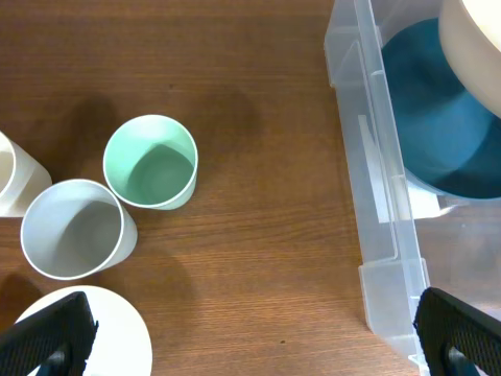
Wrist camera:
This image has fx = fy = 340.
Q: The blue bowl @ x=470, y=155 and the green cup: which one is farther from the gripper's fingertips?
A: the blue bowl
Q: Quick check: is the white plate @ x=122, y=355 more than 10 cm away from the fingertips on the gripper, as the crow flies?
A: yes
